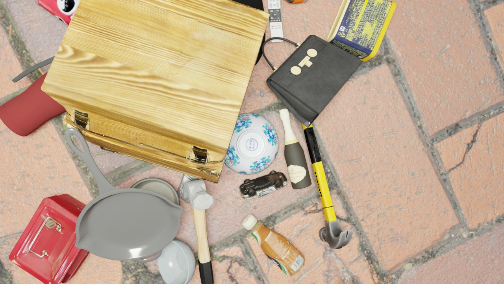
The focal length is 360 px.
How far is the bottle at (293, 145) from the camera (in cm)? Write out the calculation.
Edges: (282, 108), (302, 188)
Physical size ≈ 18.8 cm
Size in pixels = √((302 - 282)² + (188 - 108)²) = 82 px
Distance = focal length × physical size / size in pixels = 360 × 18.8 / 82 = 82.5 cm
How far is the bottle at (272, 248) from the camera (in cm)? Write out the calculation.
Edges: (245, 217), (299, 269)
Physical size ≈ 17.3 cm
Size in pixels = √((299 - 245)² + (269 - 217)²) = 75 px
Distance = focal length × physical size / size in pixels = 360 × 17.3 / 75 = 83.0 cm
